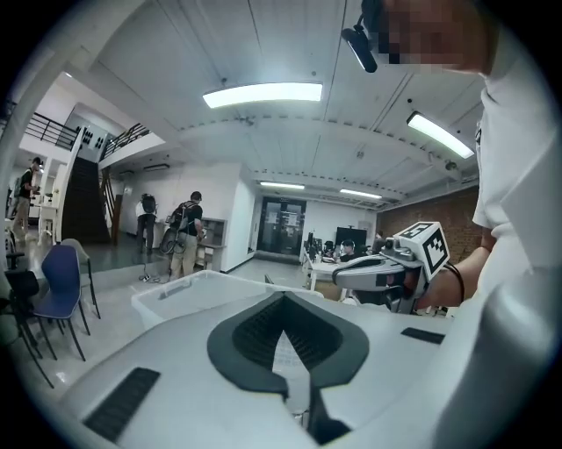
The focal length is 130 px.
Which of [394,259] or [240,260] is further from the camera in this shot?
[240,260]

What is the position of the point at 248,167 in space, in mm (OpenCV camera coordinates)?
(-866, -1659, 3519)

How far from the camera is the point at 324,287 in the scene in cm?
192.3

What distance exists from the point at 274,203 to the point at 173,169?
363.2 centimetres

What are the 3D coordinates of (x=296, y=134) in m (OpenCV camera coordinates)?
(0.291, -1.585, 2.030)

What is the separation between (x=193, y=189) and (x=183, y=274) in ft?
7.30

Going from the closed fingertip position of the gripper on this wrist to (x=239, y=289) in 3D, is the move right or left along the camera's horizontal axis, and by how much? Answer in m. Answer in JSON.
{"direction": "left", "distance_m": 0.215}

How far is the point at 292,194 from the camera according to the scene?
184.11 inches

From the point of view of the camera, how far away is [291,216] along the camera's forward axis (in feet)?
15.87

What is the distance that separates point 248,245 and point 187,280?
12.823 ft

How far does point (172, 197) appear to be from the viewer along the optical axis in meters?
3.25

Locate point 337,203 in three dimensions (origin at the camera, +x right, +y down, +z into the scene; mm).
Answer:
(2166, -809, 4679)

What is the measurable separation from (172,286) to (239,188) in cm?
310.4

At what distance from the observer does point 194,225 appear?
2.18 metres

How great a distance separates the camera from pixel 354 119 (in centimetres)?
144.9

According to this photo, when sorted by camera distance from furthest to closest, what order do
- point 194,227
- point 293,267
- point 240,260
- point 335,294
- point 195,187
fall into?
point 293,267 → point 240,260 → point 195,187 → point 194,227 → point 335,294

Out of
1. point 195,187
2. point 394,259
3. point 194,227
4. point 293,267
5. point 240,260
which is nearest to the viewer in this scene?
point 394,259

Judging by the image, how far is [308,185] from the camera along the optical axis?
410.0 centimetres

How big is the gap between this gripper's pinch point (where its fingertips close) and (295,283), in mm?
3437

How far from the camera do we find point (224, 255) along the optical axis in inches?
119.18

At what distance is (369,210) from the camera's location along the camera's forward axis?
179.06 inches

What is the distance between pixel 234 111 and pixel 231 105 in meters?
0.13

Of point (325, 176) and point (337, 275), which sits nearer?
point (337, 275)

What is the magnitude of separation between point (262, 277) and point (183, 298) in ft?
10.09

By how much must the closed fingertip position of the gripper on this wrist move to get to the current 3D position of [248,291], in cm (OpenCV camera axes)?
(-16.3, 28.3, 51.2)

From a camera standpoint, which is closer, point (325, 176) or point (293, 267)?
point (325, 176)

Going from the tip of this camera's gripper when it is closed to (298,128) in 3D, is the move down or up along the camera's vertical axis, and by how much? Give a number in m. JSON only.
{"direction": "up", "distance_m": 1.547}
